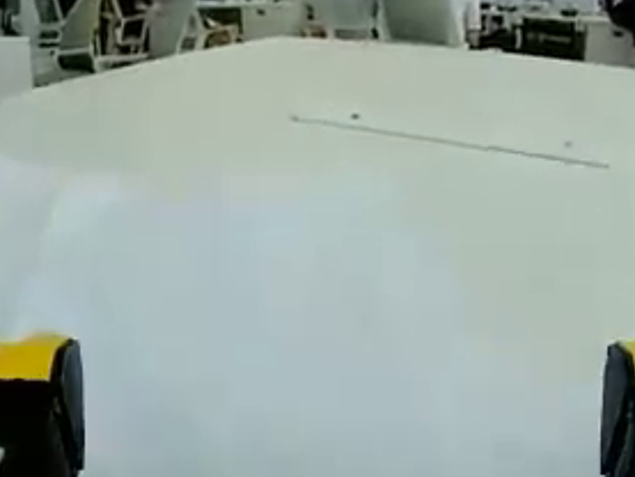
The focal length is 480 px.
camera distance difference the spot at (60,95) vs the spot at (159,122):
132 mm.
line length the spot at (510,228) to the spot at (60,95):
585 mm.
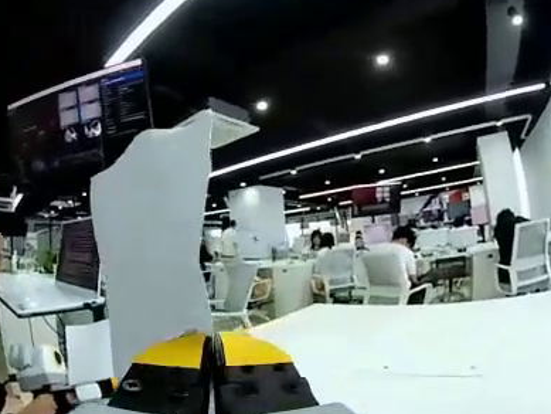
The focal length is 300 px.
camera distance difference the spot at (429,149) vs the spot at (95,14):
3683 mm.
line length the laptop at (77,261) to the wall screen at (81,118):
461 mm.
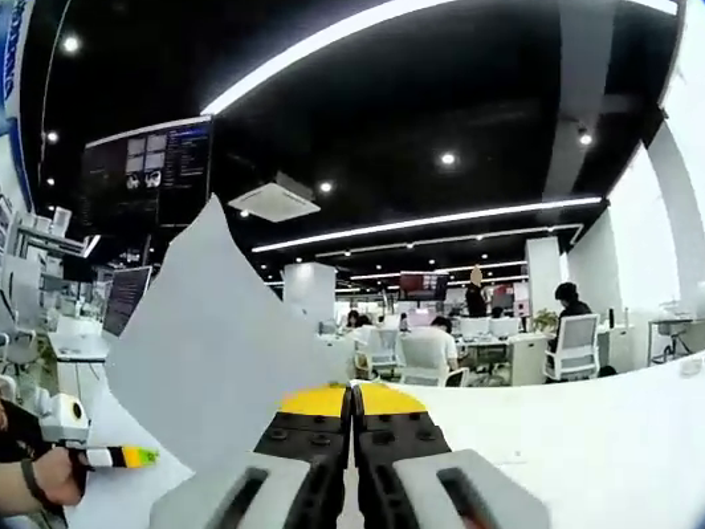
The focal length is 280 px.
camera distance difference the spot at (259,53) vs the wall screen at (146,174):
1008 mm.
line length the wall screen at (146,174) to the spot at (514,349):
3274 mm.
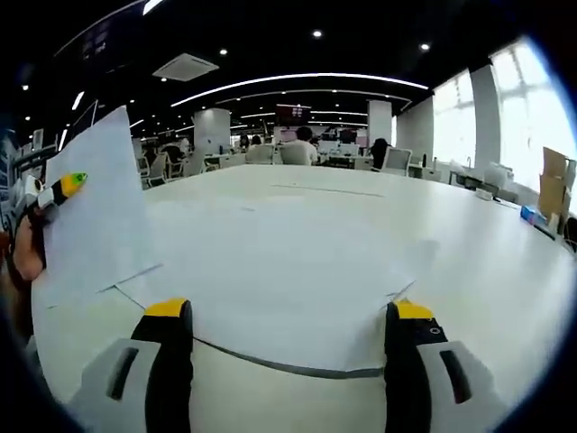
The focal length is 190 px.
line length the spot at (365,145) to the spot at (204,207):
5876 mm.
